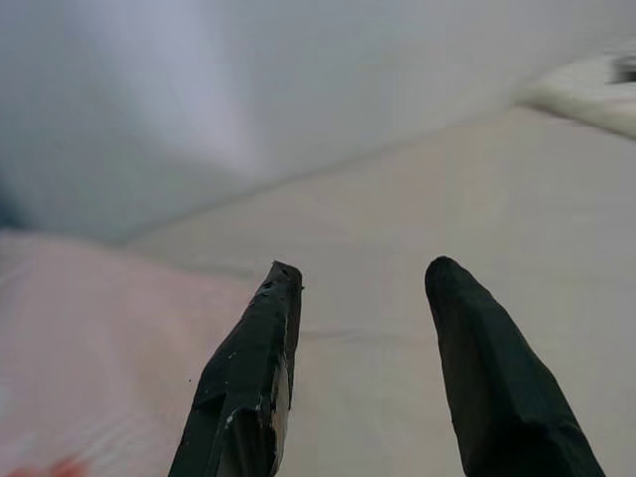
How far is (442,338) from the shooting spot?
9.0cm

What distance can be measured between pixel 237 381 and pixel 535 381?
4.8cm

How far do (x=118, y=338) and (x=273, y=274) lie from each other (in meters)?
0.363

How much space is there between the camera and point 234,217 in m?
0.846

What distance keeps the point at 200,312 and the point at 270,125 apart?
1.643 ft

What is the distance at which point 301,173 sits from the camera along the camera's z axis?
93.4 centimetres

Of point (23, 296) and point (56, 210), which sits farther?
point (56, 210)

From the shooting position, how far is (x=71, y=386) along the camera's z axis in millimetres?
339

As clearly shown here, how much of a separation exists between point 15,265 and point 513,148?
0.917m

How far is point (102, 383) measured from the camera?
1.162 ft

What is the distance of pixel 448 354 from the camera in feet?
0.279

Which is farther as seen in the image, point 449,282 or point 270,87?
point 270,87

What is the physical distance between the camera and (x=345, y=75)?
866mm

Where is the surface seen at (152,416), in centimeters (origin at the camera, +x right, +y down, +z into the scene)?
(-15.1, 16.0, 35.9)

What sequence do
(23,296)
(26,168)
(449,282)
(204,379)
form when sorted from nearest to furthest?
(204,379) → (449,282) → (23,296) → (26,168)

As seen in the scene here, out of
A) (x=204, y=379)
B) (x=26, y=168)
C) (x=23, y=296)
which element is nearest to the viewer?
(x=204, y=379)

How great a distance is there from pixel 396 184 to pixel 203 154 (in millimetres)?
408

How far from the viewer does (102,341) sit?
0.384 metres

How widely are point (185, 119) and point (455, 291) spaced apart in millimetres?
817

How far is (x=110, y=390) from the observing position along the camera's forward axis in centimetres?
35.4

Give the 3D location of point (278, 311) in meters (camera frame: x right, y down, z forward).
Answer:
(-0.008, 0.014, 0.079)

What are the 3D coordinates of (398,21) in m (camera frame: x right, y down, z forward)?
(0.164, -0.462, 0.852)
